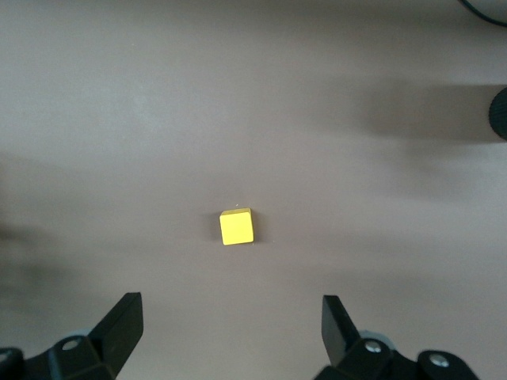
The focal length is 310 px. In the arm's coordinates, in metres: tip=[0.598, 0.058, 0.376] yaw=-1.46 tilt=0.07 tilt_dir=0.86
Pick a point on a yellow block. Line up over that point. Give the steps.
Yellow block: at (236, 226)
Going straight down, the gripper lands at: (258, 211)
Gap right in the image ≈ -0.033 m
Gap up in the image ≈ -0.018 m
Image right, in the arm's axes = (cos(yaw), sin(yaw)) = (cos(-1.46), sin(-1.46)) = (0.111, -0.994)
Image up, in the arm's axes = (-sin(yaw), cos(yaw)) = (0.994, 0.111)
Move = gap right · image right + gap up · image up = -0.033 · (0.111, -0.994) + (-0.018) · (0.994, 0.111) = (-0.022, 0.031) m
Target = tip + move = (0.598, 0.058) + (-0.022, 0.031) = (0.576, 0.089) m
Length of the move = √((-0.022)² + 0.031²) = 0.038 m
Lined up already (within 0.02 m)? 0.038 ≥ 0.02, so no
